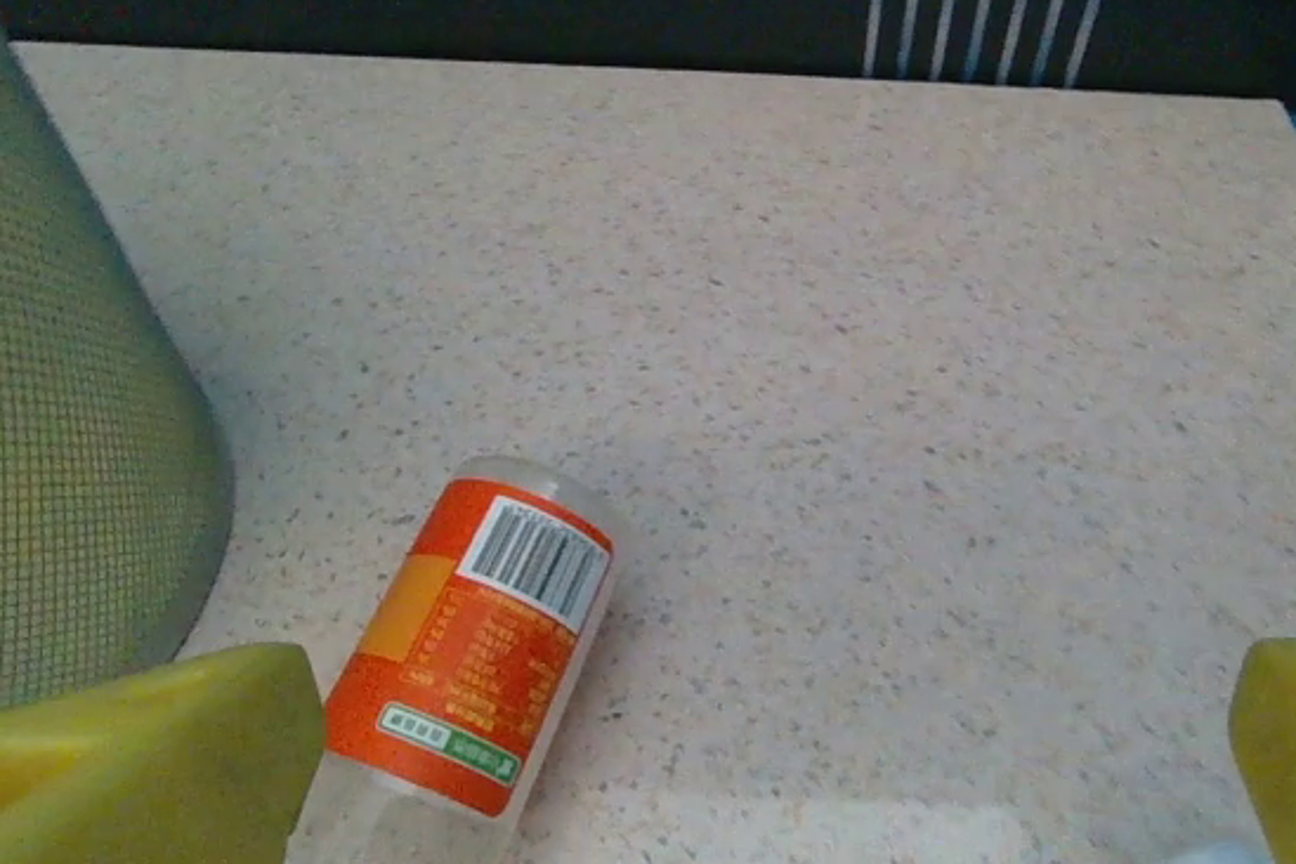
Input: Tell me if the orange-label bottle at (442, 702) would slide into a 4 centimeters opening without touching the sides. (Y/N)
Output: N
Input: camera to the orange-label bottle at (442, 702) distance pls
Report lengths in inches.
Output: Roughly 8.7 inches.
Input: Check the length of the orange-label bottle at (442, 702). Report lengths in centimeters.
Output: My estimate is 7.4 centimeters.
